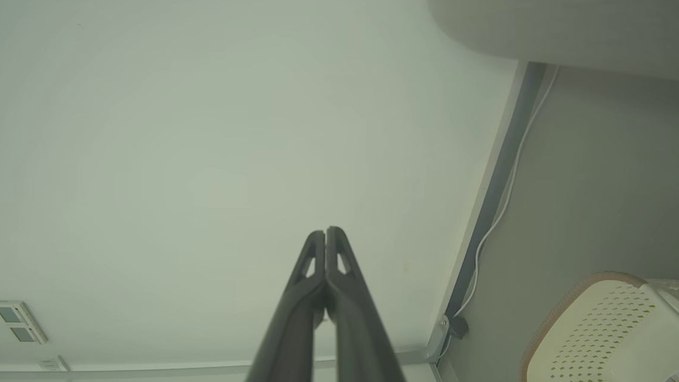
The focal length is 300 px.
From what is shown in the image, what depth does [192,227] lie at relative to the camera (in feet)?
2.279

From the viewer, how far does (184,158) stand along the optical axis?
620 millimetres

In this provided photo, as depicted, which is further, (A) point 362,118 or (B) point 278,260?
(B) point 278,260

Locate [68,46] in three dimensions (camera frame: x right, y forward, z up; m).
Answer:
(-0.485, 0.501, 0.261)

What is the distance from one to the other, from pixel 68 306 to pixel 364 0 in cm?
105.6

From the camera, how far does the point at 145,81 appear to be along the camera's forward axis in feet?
1.790

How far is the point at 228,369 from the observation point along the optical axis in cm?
91.5

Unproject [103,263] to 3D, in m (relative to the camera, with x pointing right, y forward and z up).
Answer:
(-0.603, 0.702, -0.185)

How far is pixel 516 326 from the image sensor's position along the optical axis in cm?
70.4

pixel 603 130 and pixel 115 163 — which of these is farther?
pixel 115 163

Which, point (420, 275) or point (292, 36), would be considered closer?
point (292, 36)

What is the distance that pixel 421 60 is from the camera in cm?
61.0

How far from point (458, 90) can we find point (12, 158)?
0.950 meters

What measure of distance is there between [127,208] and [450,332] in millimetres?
1030

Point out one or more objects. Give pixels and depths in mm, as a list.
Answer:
- wall [181,151]: 612 mm

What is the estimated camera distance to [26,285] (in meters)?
0.696

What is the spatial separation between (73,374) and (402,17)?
1370 mm

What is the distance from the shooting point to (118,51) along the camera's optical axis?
518 millimetres
